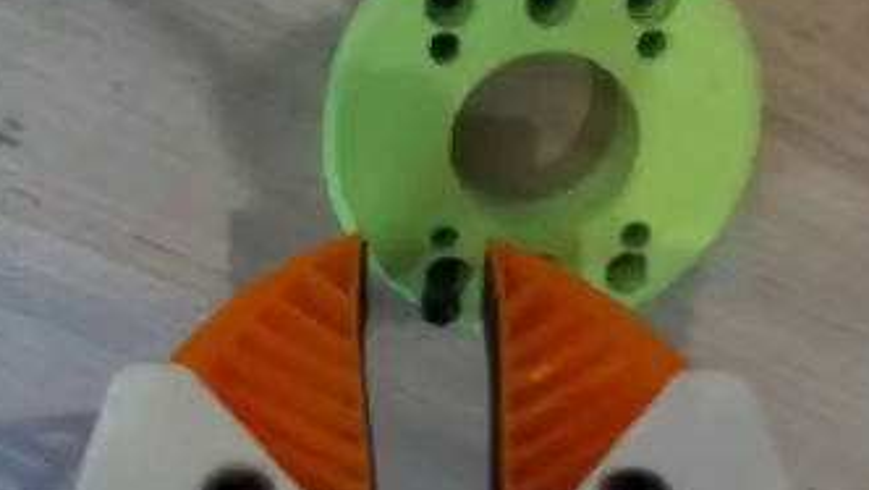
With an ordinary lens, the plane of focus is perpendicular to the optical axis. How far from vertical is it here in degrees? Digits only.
67
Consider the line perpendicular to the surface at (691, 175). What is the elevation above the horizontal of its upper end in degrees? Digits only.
89
